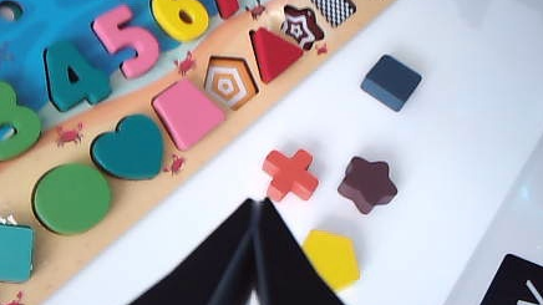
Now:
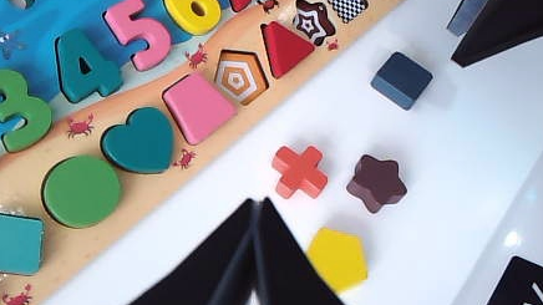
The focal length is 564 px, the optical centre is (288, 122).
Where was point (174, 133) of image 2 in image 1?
[164, 140]
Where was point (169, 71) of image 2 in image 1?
[158, 78]
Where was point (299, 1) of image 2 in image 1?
[287, 7]
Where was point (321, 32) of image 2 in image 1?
[310, 37]
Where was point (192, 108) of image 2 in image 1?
[181, 115]
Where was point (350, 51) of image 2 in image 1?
[339, 55]
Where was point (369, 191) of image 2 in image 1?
[359, 192]
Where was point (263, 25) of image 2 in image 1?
[251, 31]
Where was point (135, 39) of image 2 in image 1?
[123, 48]
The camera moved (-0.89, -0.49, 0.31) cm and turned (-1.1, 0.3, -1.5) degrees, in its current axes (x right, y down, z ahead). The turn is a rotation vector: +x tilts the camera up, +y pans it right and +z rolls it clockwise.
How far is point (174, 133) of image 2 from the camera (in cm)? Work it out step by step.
In image 1: (164, 140)
Lens distortion: small
With the camera's turn undone = (164, 140) rotated by (1.1, -0.3, 1.5) degrees = (161, 126)
Parallax in x = 161 − 174 = -13 px
Pixels from centre = 161 − 288 = -127 px
Depth = (focal length × move right − pixels from centre × move ahead) / parallax = (564 × (-0.89) − (-127) × 0.31) / (-13) = (-501.96 − (-39.37)) / (-13) = -462.59 / (-13) = 35.6 cm
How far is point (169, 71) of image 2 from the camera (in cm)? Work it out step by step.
In image 1: (158, 78)
Lens distortion: small
With the camera's turn undone = (158, 78) rotated by (1.1, -0.3, 1.5) degrees = (156, 64)
Parallax in x = 156 − 169 = -13 px
Pixels from centre = 156 − 288 = -132 px
Depth = (focal length × move right − pixels from centre × move ahead) / parallax = (564 × (-0.89) − (-132) × 0.31) / (-13) = (-501.96 − (-40.92)) / (-13) = -461.04 / (-13) = 35.5 cm
